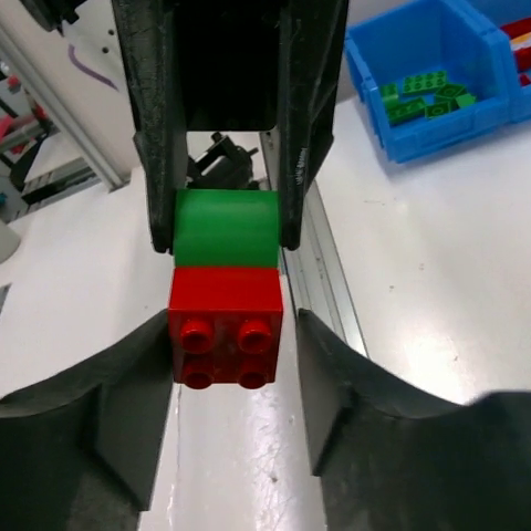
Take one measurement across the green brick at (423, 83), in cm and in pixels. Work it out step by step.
True span ≈ 6.3 cm
Opposite edges: (403, 87), (446, 79)
Span in the image = √((446 - 403)² + (87 - 79)²) = 44 px
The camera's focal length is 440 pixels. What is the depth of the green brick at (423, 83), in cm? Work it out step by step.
Depth = focal length · true span / span in the image = 440 · 6.3 / 44 = 63.0 cm
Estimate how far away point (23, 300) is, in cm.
74.6
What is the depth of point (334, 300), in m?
0.499
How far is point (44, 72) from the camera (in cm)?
71.1
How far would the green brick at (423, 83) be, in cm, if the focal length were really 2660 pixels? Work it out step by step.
Depth = focal length · true span / span in the image = 2660 · 6.3 / 44 = 380.9 cm
